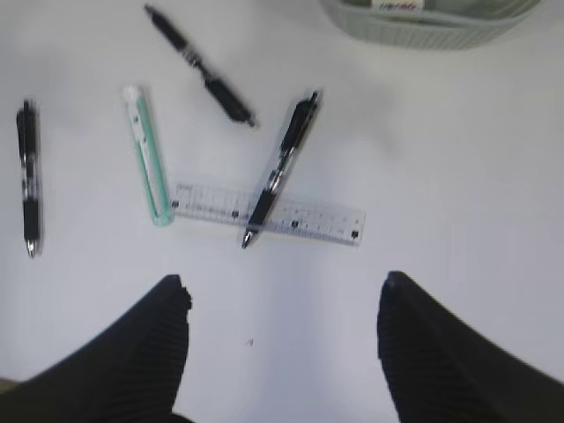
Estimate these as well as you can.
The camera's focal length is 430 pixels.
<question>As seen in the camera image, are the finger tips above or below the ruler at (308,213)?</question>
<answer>below</answer>
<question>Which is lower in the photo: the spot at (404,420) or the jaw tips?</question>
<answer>the spot at (404,420)</answer>
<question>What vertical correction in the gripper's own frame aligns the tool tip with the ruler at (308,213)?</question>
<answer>0.089 m down</answer>
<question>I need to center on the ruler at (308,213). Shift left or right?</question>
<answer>right</answer>
